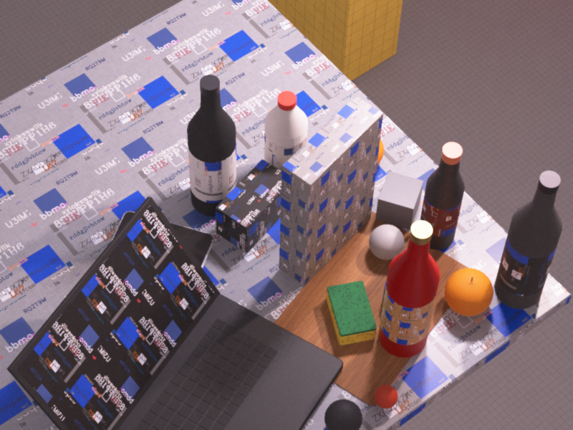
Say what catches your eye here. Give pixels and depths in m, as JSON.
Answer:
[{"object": "box", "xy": [329, 190], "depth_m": 2.156}]

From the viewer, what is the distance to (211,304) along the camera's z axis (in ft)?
7.475

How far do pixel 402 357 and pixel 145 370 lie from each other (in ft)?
1.300

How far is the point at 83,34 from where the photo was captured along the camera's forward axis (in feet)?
12.217

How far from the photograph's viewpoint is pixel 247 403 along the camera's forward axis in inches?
85.99

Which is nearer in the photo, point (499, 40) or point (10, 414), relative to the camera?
point (10, 414)

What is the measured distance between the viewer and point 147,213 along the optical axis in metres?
2.177

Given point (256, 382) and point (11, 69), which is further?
point (11, 69)

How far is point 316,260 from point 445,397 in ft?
3.214

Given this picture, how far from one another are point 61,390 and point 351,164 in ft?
1.765

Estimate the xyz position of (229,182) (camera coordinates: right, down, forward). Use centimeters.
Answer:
(-9.1, -5.2, 232.8)

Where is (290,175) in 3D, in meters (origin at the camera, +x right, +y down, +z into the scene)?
(0.006, -0.058, 2.103)

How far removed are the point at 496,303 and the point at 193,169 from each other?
52.7cm

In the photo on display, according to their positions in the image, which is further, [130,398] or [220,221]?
[220,221]

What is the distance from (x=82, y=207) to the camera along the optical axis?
2.394 m

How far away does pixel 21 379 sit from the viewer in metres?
2.027

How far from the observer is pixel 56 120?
2495mm

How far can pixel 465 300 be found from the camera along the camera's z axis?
2240 millimetres
